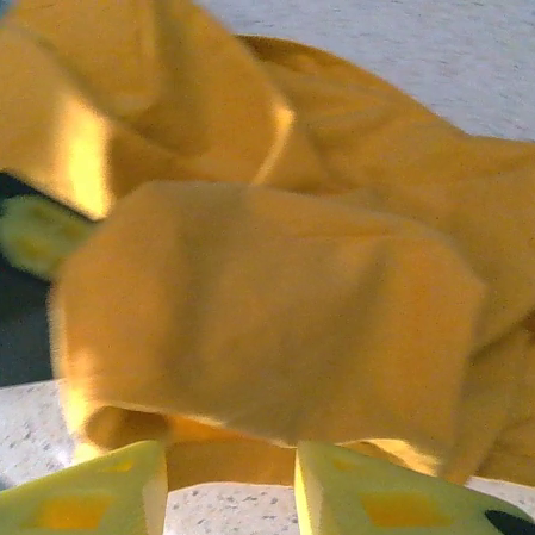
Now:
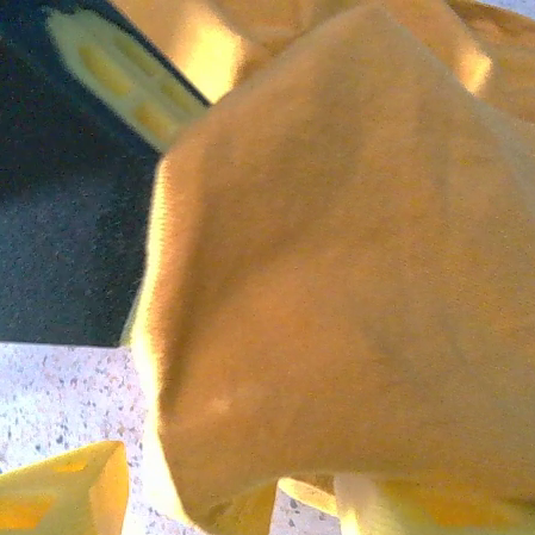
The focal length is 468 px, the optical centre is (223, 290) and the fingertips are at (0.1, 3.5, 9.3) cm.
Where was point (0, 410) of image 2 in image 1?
out of view
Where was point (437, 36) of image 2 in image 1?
[257, 92]
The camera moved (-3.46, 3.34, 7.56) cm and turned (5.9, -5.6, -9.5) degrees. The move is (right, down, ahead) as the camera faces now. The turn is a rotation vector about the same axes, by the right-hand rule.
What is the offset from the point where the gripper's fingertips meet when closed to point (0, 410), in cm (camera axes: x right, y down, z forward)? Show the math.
Match in image 1: out of view, so can't triangulate
Depth ≈ 25.3 cm
Right of the camera = (x − centre x) × depth ÷ focal length = (0 − 223) × 25.3 ÷ 468 = -12.1 cm
Down from the camera = (y − centre y) × depth ÷ focal length = (410 − 290) × 25.3 ÷ 468 = 6.5 cm
Offset = (right, down, depth) − fingertips = (-12.1, 6.5, 25.3) − (0.1, 3.5, 9.3) = (-12.2, 3.0, 16.0) cm
Would closing now pinch that exact spot? no
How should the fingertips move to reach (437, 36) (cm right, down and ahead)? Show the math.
Match in image 1: (257, 92)
Lens distortion: small
With the camera's turn undone = (257, 92) rotated by (-5.9, 5.6, 9.5) degrees = (329, 156)
Disparity in y = 156 − 36 = 120 px
Pixels from centre = 156 − 290 = -134 px
Depth = (focal length × move down − pixels from centre × move ahead) ÷ disparity = (468 × 3.34 − (-134) × 7.56) ÷ 120 = (1563.12 − (-1013.04)) ÷ 120 = 2576.16 ÷ 120 = 21.5 cm
Right of the camera ≈ 9.9 cm
Down from the camera ≈ -11.9 cm
Offset = (right, down, depth) − fingertips = (9.9, -11.9, 21.5) − (0.1, 3.5, 9.3) = (9.8, -15.4, 12.2) cm
Would closing now pinch that exact spot? no
